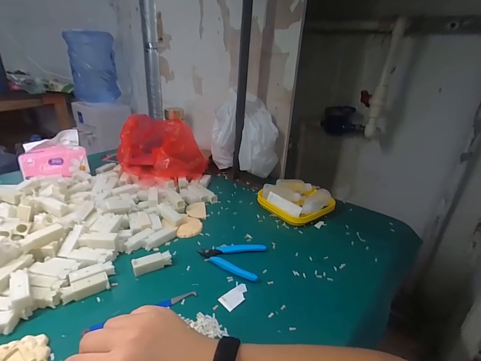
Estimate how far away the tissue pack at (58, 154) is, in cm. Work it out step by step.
Opposite edges: (18, 162), (85, 149)
Physical size ≈ 17.7 cm
Size in the image = √((85 − 18)² + (162 − 149)²) = 68 px
Focal length ≈ 280 px
Distance from the camera = focal length × physical size ÷ size in the image = 280 × 17.7 ÷ 68 = 72.9 cm
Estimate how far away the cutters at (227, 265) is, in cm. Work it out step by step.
Opposite edges: (198, 251), (266, 247)
Physical size ≈ 12.3 cm
Size in the image = √((266 − 198)² + (251 − 247)²) = 68 px
Distance from the camera = focal length × physical size ÷ size in the image = 280 × 12.3 ÷ 68 = 50.6 cm
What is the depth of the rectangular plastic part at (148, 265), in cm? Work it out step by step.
Opposite edges: (132, 268), (171, 257)
Physical size ≈ 6.7 cm
Size in the image = √((171 − 132)² + (268 − 257)²) = 41 px
Distance from the camera = focal length × physical size ÷ size in the image = 280 × 6.7 ÷ 41 = 45.8 cm
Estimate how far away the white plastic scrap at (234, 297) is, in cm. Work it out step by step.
Opposite edges: (221, 304), (246, 285)
Physical size ≈ 4.7 cm
Size in the image = √((246 − 221)² + (304 − 285)²) = 31 px
Distance from the camera = focal length × physical size ÷ size in the image = 280 × 4.7 ÷ 31 = 42.5 cm
